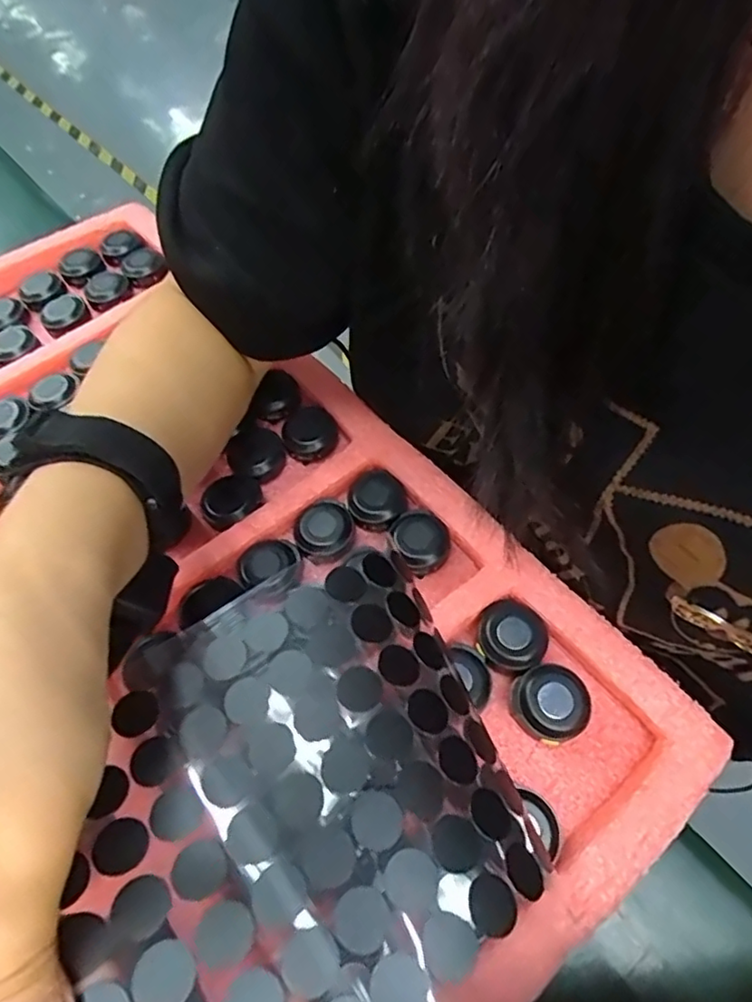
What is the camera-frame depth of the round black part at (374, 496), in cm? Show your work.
Edges: (377, 468), (377, 530)
Real size across the view ≈ 3.1 cm
Size in the image = 530 − 468 = 62 px
Focal length ≈ 600 px
Distance = focal length × real size ÷ size in the image = 600 × 3.1 ÷ 62 = 30.0 cm
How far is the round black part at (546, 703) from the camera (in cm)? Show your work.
Edges: (510, 702), (590, 702)
Real size across the view ≈ 3.3 cm
Size in the image = 590 − 510 = 80 px
Distance = focal length × real size ÷ size in the image = 600 × 3.3 ÷ 80 = 24.8 cm
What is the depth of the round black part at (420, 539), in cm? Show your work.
Edges: (402, 514), (441, 566)
Real size across the view ≈ 3.1 cm
Size in the image = √((441 − 402)² + (566 − 514)²) = 65 px
Distance = focal length × real size ÷ size in the image = 600 × 3.1 ÷ 65 = 28.6 cm
